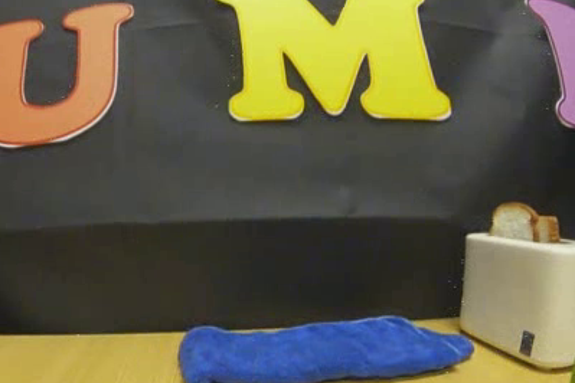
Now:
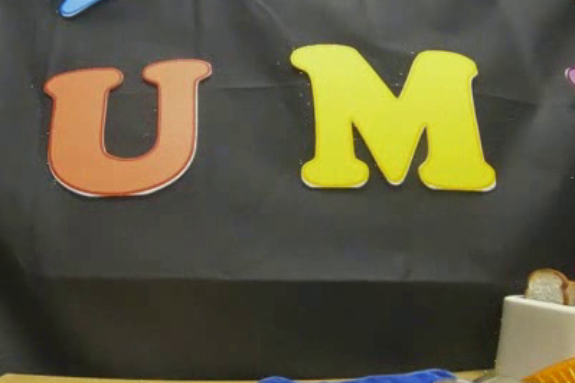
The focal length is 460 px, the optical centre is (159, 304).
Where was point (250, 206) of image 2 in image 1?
[176, 146]
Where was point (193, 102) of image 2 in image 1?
[114, 45]
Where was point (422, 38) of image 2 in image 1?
out of view
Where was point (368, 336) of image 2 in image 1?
[311, 281]
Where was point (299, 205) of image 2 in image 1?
[229, 141]
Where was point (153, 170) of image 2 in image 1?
[73, 115]
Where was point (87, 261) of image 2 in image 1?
[10, 215]
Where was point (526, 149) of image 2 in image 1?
[485, 77]
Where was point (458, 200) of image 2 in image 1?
[409, 131]
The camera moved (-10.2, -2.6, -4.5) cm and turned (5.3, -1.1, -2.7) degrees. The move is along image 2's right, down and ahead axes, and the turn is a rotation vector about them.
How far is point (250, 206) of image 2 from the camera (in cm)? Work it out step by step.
In image 1: (176, 146)
Lens distortion: too large to triangulate
Depth by eye: about 71.9 cm
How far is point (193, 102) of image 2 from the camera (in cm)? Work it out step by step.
In image 1: (114, 45)
Lens distortion: too large to triangulate
Depth by eye: about 74.3 cm
